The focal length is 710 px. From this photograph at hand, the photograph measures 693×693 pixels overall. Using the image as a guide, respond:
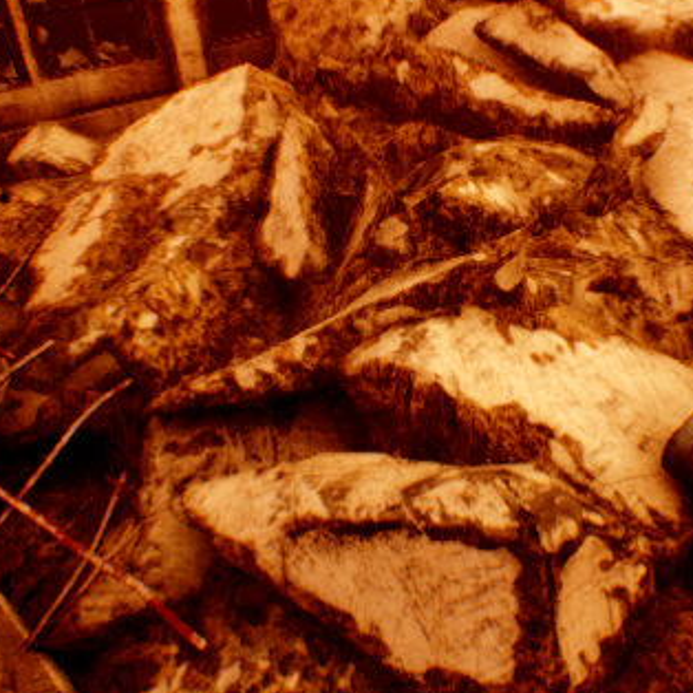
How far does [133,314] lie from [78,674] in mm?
1661

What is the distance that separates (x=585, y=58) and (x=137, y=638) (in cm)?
634

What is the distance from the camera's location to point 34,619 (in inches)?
162

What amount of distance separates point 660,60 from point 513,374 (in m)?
5.43

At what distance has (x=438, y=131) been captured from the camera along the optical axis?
5949mm

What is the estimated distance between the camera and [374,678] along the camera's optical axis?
348 cm

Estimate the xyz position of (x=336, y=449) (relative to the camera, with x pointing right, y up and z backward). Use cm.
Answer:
(-3, -53, -402)

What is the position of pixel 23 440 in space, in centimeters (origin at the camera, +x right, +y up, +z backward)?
(-184, -49, -449)

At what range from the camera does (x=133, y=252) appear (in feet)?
19.3

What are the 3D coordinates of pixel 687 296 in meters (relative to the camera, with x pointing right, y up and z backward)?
(2.62, 0.38, -5.16)

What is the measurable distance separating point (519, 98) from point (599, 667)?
15.6ft

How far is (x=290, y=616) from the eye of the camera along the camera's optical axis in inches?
143

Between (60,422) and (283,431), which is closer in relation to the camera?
(283,431)

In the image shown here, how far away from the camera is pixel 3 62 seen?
11.1 m

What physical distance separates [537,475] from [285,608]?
142 cm

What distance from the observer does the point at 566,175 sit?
559 cm

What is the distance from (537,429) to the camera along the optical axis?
139 inches

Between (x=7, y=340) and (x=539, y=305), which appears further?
(x=7, y=340)

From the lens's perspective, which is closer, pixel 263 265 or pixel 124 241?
pixel 263 265

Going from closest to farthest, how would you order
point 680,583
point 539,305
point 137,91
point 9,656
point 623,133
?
point 9,656 < point 680,583 < point 539,305 < point 623,133 < point 137,91

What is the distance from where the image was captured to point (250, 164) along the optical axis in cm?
596

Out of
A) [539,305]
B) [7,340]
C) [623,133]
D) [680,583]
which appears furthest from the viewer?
[7,340]

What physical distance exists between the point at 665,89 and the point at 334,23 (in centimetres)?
379
